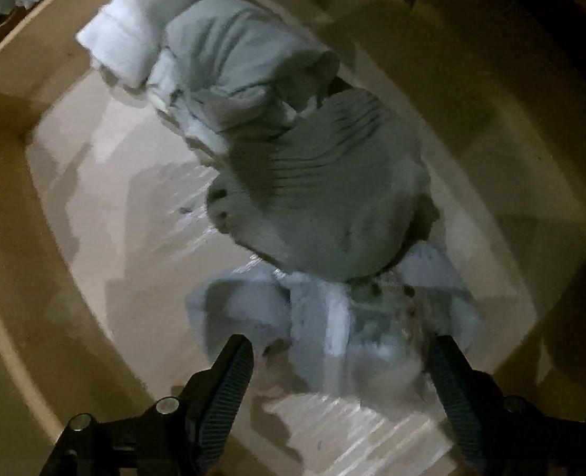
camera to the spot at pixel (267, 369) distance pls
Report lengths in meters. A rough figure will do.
0.16 m
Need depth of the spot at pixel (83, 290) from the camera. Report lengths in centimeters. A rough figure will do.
16 cm
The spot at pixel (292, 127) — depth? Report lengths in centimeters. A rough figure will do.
14 cm
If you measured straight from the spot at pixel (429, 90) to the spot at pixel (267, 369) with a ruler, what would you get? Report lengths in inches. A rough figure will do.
8 in
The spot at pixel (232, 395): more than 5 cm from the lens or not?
Yes
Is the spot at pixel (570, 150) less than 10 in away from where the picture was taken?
Yes
